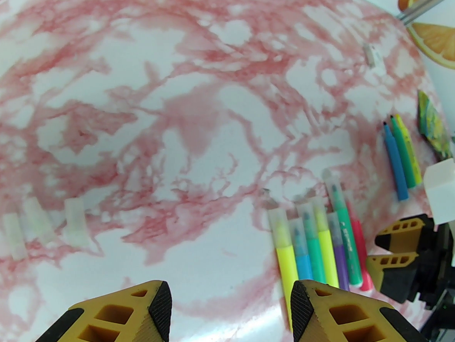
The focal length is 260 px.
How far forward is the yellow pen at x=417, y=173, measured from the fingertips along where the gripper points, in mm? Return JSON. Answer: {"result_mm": 214}
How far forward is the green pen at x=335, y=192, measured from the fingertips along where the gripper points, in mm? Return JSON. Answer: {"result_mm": 150}
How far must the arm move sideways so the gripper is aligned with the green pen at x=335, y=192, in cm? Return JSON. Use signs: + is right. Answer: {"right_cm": 12.3}
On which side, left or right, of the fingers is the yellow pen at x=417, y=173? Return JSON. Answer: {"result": "right"}
